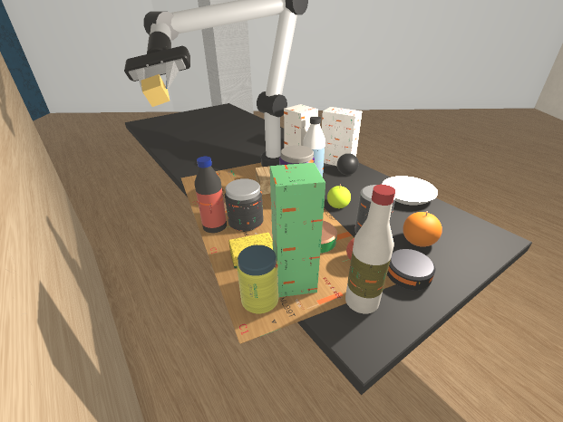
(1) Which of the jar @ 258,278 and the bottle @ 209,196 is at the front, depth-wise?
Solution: jar
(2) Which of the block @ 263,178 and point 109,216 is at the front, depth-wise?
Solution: block @ 263,178
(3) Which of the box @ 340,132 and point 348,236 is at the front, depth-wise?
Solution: point 348,236
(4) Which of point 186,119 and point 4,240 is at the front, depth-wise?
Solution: point 4,240
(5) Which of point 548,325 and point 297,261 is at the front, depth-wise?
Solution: point 297,261
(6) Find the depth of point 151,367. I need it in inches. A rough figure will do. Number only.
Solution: 43
